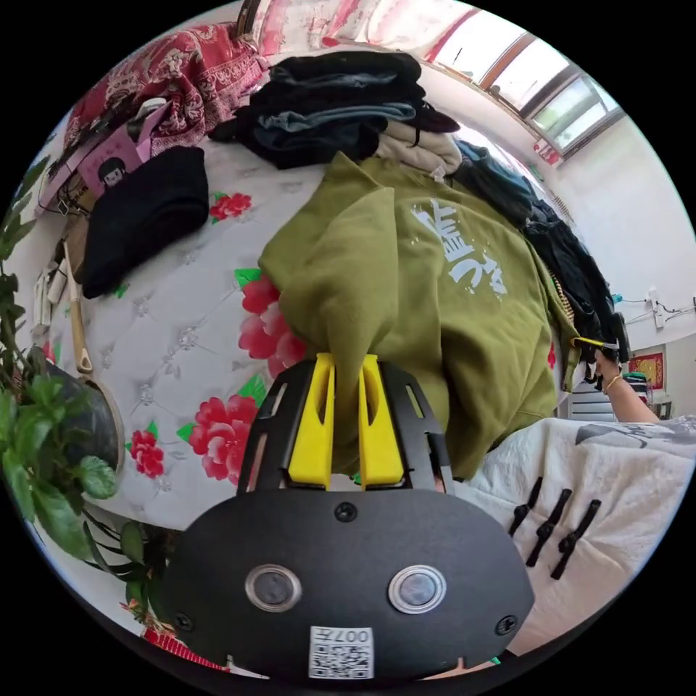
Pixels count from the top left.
distance camera the spot at 266,238
Answer in centimeters.
Answer:
28.1
distance camera the spot at 217,196
Answer in centimeters.
Answer:
27.1
distance camera the spot at 392,485
Answer in centimeters.
Answer:
6.1
